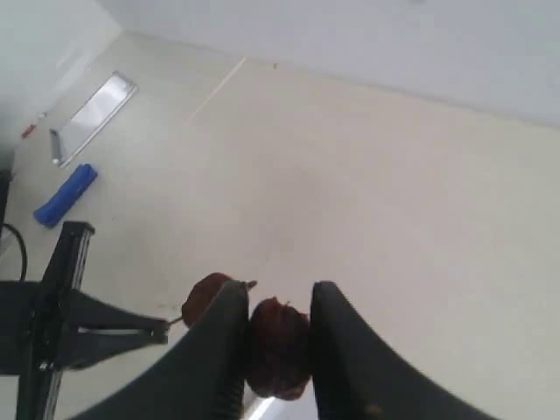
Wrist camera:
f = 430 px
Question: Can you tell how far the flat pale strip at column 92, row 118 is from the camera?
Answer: roughly 1.226 m

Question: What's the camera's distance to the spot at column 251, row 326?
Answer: roughly 0.111 m

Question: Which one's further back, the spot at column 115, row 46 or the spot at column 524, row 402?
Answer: the spot at column 115, row 46

